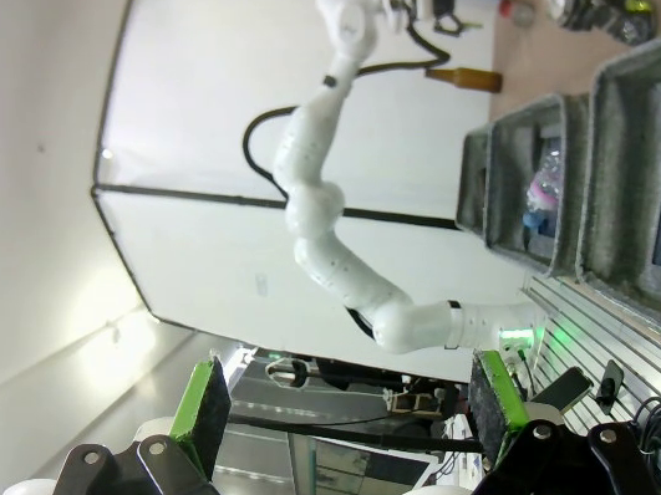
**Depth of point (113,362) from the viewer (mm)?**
Point (113,362) sits about 2370 millimetres away.

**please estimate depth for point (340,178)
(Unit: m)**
Close to 1.526 metres.

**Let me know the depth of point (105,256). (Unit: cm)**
Point (105,256) sits about 221.0 centimetres away.

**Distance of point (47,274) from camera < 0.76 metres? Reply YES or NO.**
NO.

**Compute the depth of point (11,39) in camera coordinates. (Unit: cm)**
The camera is 131.5 centimetres from point (11,39).

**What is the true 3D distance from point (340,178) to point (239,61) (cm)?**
It comes to 55.9 centimetres.

